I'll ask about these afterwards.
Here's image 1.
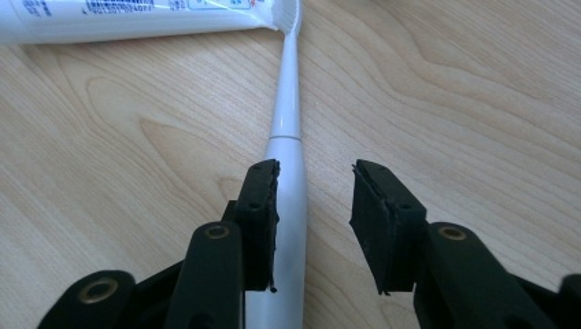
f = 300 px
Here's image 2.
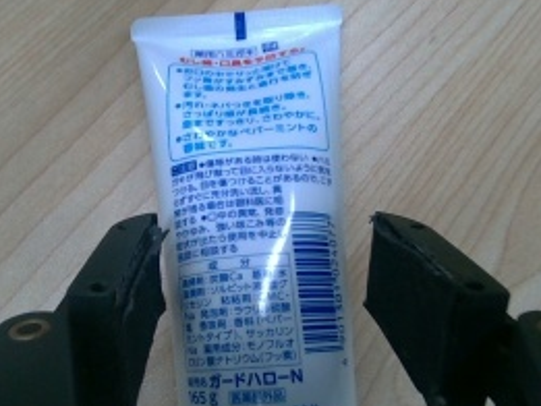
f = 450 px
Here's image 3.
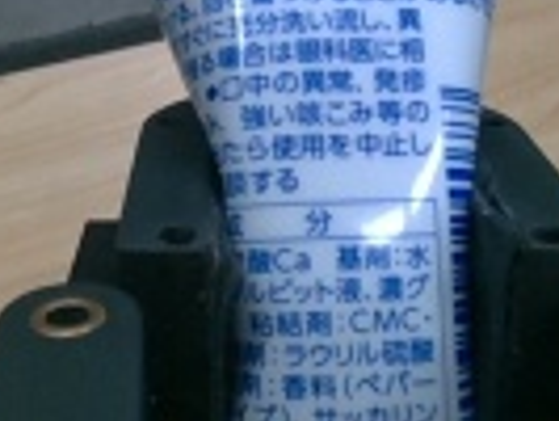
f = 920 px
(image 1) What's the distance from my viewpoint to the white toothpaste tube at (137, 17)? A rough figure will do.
15 cm

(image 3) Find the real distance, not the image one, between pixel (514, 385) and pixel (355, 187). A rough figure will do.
2 cm

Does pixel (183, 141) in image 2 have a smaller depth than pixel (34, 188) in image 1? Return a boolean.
true

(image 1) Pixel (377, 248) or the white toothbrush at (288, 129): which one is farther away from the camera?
the white toothbrush at (288, 129)

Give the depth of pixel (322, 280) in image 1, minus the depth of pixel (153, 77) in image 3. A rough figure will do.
-30 cm

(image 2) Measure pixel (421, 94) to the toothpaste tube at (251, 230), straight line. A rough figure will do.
7 cm

